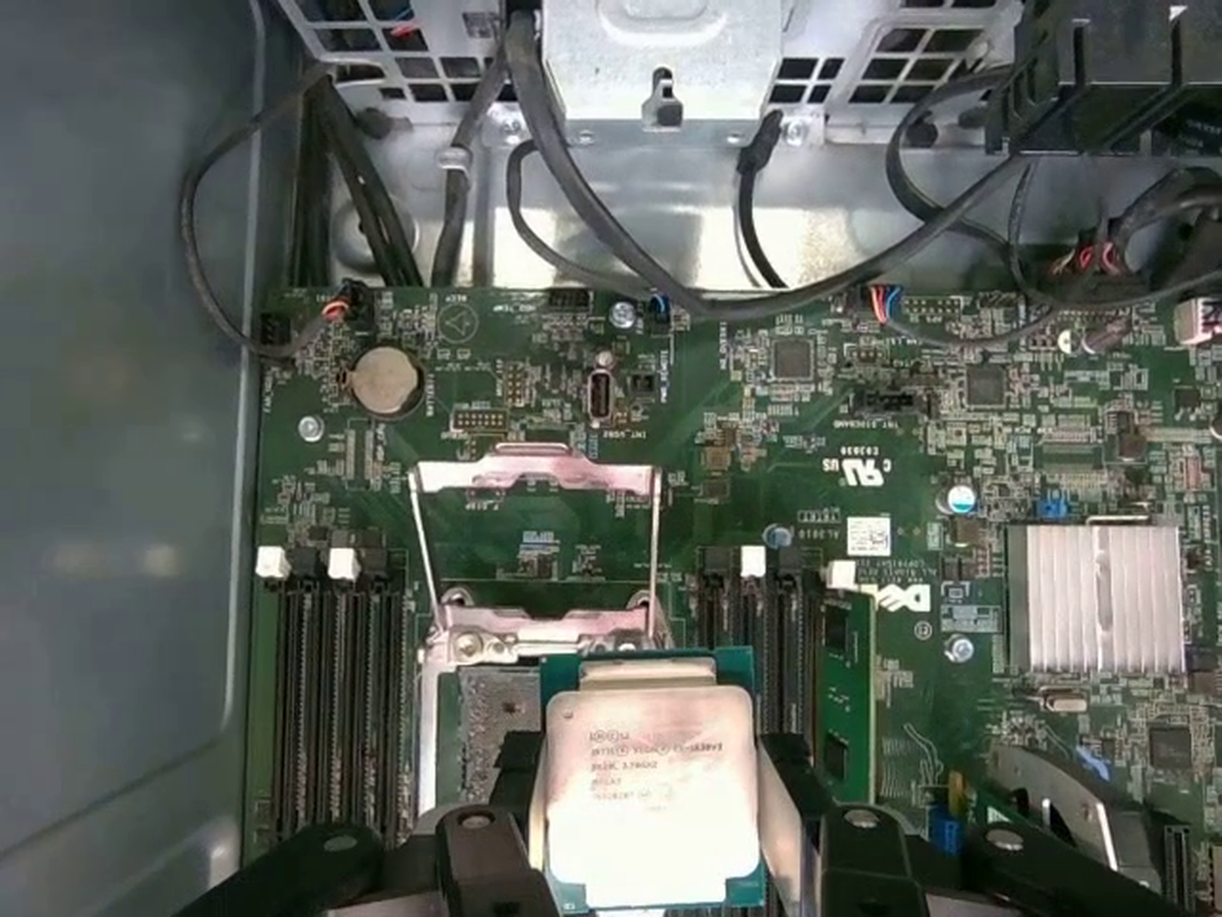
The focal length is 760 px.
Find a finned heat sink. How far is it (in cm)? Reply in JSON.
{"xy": [1093, 598], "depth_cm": 21.3}
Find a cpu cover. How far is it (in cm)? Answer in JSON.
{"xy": [537, 522], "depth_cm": 22.8}
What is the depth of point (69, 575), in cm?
15.6
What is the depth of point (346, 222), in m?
0.251
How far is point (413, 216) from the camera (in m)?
0.253
